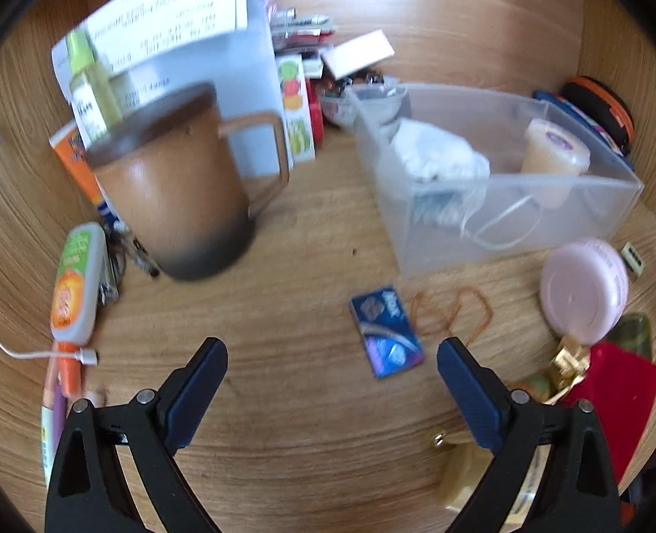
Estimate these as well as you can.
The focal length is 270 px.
- Which has the larger depth value, the point at (314, 352) or the point at (358, 174)?
- the point at (358, 174)
- Which has the larger depth value, the point at (281, 385) or the point at (265, 178)?
- the point at (265, 178)
- Which has the larger depth value, the point at (377, 337) or the point at (373, 428)?
- the point at (377, 337)
- Determine whether the point at (471, 268) is positioned at a distance of less than 20 cm from the camera.
- yes
- What is the distance between the point at (377, 337) and the point at (281, 385), measured point to point (centimetres)?
- 5.7 cm
- How far is the point at (358, 174) located from the point at (265, 178) (centimetres)?
- 9.0 cm
- I'd like to know the distance between the point at (314, 352) and the point at (373, 428). [centimetres]
- 5.2 cm
